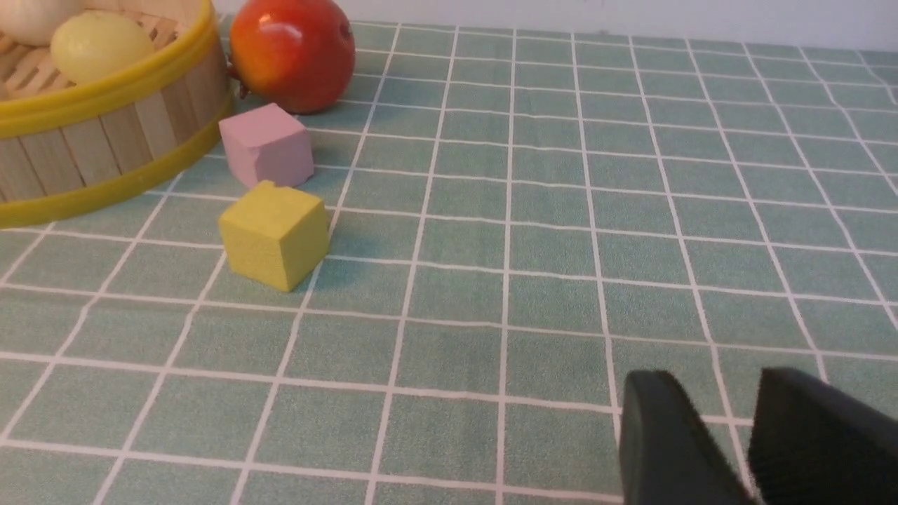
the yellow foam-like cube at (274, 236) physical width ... 5.3 centimeters
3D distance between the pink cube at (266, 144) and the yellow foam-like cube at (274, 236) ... 7.8 centimeters
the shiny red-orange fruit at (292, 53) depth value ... 38.2 centimeters
